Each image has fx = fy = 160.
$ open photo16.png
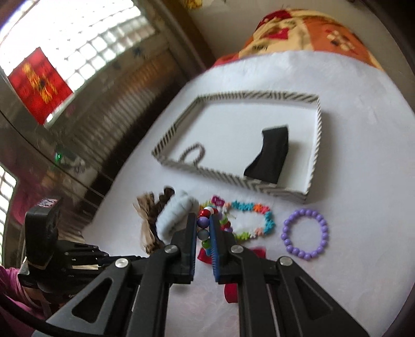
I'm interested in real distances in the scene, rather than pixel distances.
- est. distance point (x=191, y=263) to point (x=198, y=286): 166 millimeters
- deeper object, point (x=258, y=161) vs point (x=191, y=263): point (x=258, y=161)
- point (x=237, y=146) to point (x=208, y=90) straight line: 292 millimeters
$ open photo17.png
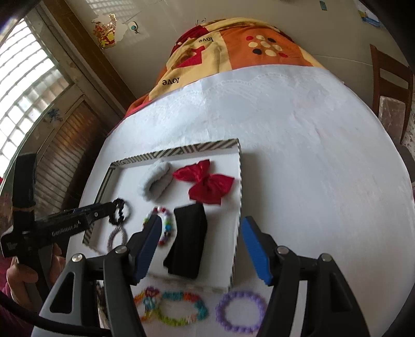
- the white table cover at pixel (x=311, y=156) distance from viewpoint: 220 millimeters
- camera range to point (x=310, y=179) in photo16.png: 173 millimeters
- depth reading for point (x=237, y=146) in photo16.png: 295 millimeters
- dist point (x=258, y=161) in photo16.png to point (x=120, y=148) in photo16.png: 521 millimeters
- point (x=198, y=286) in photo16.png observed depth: 189 millimeters
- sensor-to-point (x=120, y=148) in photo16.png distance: 555 millimeters
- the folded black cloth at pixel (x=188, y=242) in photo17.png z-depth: 192 millimeters
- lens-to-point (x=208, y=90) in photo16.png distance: 471 millimeters
